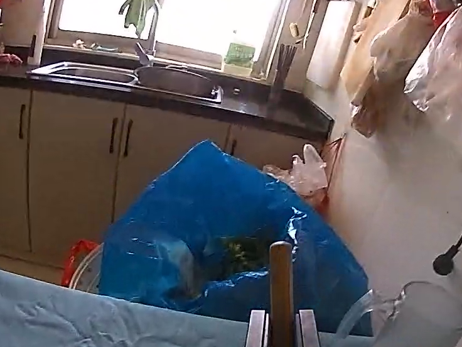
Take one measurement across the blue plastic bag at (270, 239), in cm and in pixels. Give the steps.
Actual size ≈ 41.8 cm
Endpoints: (123, 213), (353, 255)
Apparent size = √((353 - 123)² + (255 - 213)²) = 234 px
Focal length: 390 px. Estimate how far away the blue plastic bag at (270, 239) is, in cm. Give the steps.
Depth = focal length × actual size / apparent size = 390 × 41.8 / 234 = 69.7 cm
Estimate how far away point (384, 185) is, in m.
0.89
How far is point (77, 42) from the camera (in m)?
1.55
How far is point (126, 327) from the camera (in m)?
0.41
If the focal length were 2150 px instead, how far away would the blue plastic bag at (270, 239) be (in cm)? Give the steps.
Depth = focal length × actual size / apparent size = 2150 × 41.8 / 234 = 384.1 cm
